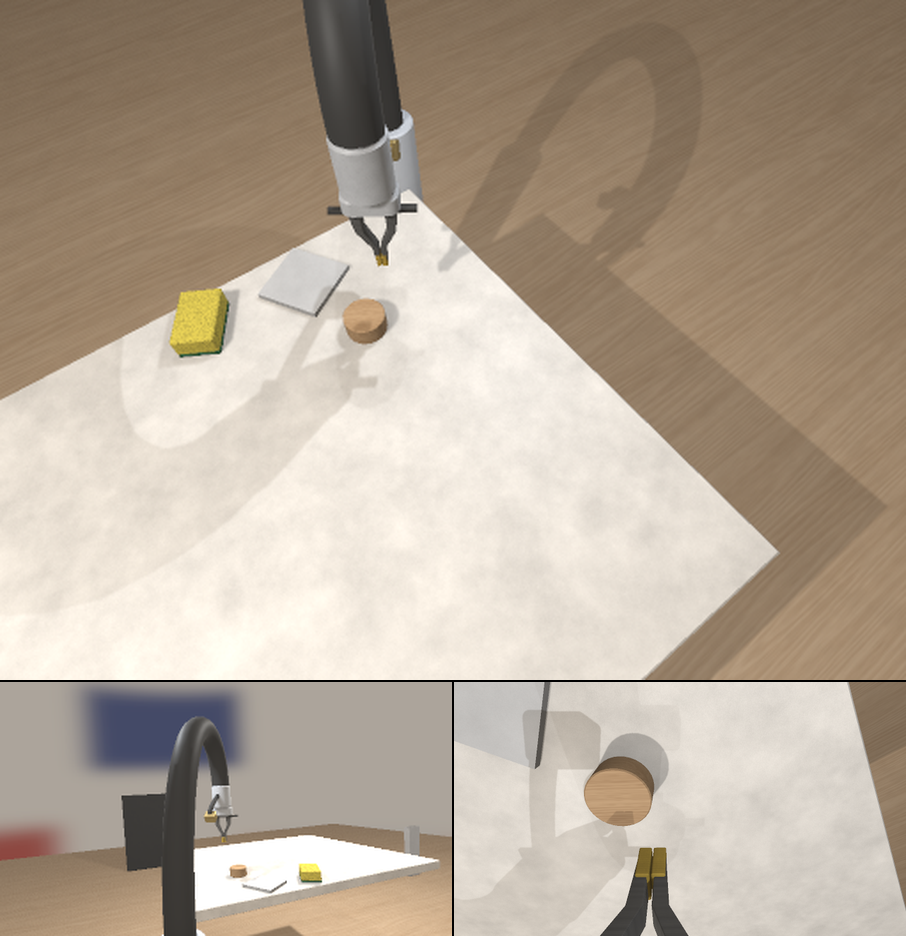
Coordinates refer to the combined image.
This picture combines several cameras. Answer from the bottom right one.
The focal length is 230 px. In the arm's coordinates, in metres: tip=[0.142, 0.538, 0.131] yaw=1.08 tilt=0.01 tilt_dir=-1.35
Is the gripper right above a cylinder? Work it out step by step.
Cylinder: at (620, 791)
Going straight down, the gripper lands at: (663, 767)
Offset right in the image: about -0.035 m
Offset up in the image: about -0.009 m
Image right, in the arm's axes = (cos(yaw), sin(yaw)) = (cos(1.08), sin(1.08)) = (0.471, 0.882)
Image up, in the arm's axes = (-sin(yaw), cos(yaw)) = (-0.882, 0.471)
Move = offset right * image right + offset up * image up = -0.035 * (0.471, 0.882) + (-0.009) * (-0.882, 0.471) = (-0.009, -0.035) m
Goal = tip + move = (0.142, 0.538) + (-0.009, -0.035) = (0.133, 0.503) m
Length of the move = sqrt((-0.009)^2 + (-0.035)^2) = 0.036 m
Lined up (within 0.02 m)? 0.036 >= 0.02, so no
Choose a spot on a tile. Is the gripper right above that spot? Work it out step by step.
Tile: at (502, 718)
Going straight down, the gripper lands at: (663, 767)
Offset right in the image: about -0.122 m
Offset up in the image: about 0.044 m
Image right, in the arm's axes = (cos(yaw), sin(yaw)) = (cos(1.08), sin(1.08)) = (0.471, 0.882)
Image up, in the arm's axes = (-sin(yaw), cos(yaw)) = (-0.882, 0.471)
Move = offset right * image right + offset up * image up = -0.122 * (0.471, 0.882) + 0.044 * (-0.882, 0.471) = (-0.096, -0.087) m
Goal = tip + move = (0.142, 0.538) + (-0.096, -0.087) = (0.046, 0.451) m
Length of the move = sqrt((-0.096)^2 + (-0.087)^2) = 0.130 m
Lined up (within 0.02 m)? 0.130 >= 0.02, so no
